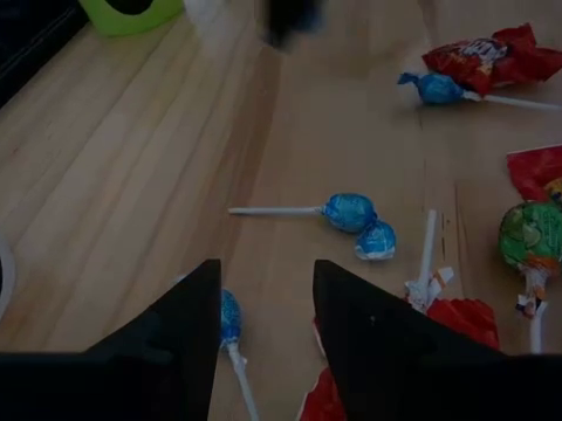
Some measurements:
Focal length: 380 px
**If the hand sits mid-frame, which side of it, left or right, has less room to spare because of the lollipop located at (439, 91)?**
Right

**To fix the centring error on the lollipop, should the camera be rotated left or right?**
Right

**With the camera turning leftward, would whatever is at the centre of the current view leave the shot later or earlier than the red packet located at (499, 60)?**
Later

